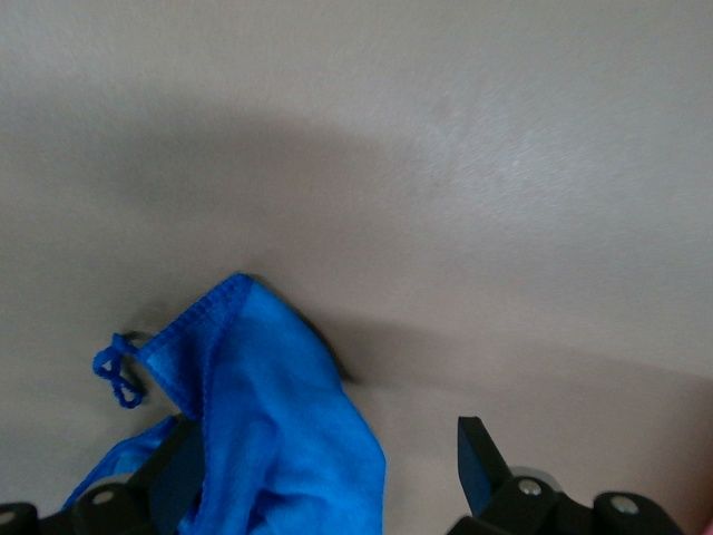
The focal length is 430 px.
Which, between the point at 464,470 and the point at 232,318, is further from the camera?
the point at 232,318

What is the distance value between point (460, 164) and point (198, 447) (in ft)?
0.493

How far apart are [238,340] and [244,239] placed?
45 millimetres

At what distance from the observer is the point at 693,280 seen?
0.660 ft

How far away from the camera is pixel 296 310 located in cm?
20.1

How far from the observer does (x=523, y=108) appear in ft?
0.594

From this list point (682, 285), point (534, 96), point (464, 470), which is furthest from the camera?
point (682, 285)

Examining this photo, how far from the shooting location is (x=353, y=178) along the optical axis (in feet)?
0.614

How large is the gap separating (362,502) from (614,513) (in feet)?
0.415

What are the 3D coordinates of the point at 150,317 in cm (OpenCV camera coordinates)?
(-9.8, 2.2, 20.1)

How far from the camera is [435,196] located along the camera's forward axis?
190 millimetres

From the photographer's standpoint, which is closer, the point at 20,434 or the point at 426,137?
the point at 426,137

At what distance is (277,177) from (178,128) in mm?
46

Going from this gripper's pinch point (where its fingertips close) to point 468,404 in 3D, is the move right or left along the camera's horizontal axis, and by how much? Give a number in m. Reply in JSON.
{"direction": "right", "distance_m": 0.065}

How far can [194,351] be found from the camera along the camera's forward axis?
0.182m

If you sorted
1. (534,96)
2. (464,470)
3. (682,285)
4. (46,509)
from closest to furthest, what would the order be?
(464,470) < (534,96) < (682,285) < (46,509)

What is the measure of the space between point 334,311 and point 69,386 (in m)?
0.136

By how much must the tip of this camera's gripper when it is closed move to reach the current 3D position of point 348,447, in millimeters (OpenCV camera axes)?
(6, 20, 29)

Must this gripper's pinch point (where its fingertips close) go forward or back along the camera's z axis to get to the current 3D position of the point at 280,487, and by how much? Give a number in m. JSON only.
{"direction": "forward", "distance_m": 0.020}

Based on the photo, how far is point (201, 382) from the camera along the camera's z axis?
181 mm

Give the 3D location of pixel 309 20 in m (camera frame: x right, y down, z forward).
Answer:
(-0.020, -0.099, 0.171)

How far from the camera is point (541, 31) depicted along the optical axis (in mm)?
174

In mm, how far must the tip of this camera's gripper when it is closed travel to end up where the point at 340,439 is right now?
32

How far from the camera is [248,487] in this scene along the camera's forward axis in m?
0.177

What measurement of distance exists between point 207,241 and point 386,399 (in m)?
0.114

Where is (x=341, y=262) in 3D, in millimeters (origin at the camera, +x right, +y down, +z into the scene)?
(-8, -3, 196)
